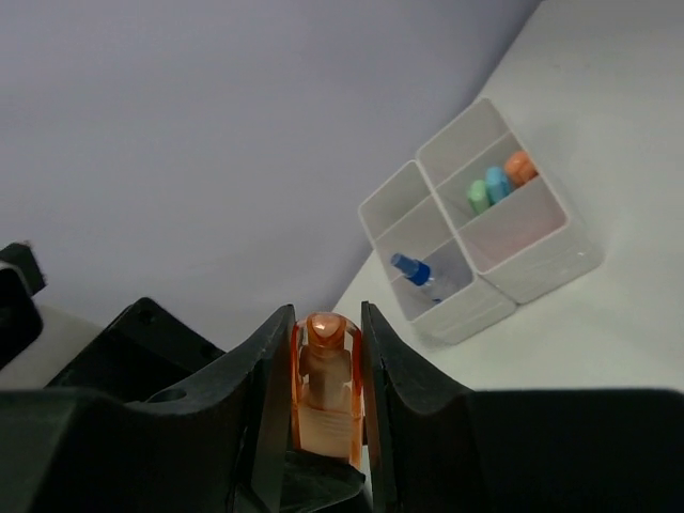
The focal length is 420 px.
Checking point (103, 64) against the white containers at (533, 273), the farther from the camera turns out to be point (103, 64).
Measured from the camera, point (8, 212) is 54.1 cm away.
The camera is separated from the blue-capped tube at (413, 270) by 41.1 cm.
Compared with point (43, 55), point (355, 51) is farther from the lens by 11.9 cm.
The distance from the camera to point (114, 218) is 58.4 cm.
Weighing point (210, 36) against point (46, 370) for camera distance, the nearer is point (46, 370).
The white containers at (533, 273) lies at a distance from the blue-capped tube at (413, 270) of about 11.1 cm.
